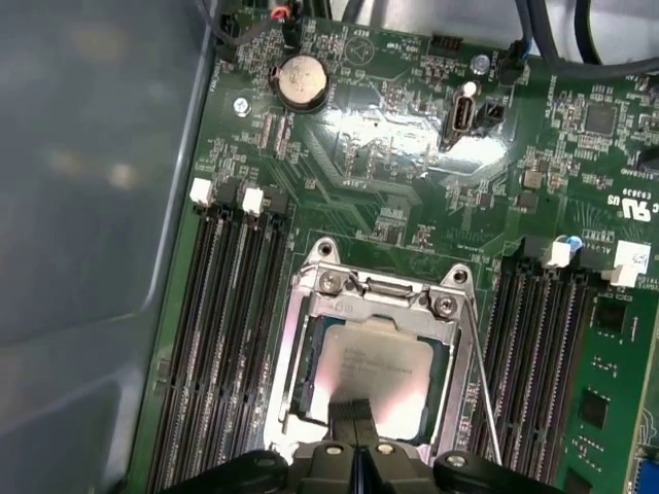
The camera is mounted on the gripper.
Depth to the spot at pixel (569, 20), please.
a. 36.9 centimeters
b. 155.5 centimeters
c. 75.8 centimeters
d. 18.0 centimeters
d
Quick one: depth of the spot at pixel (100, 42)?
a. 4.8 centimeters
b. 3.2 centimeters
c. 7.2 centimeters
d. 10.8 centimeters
d
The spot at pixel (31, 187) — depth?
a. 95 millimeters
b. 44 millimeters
a
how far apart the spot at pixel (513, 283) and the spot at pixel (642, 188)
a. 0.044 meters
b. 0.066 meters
b
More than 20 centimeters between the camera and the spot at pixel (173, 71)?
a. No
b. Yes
a
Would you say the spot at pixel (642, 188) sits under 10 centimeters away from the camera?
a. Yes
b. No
b
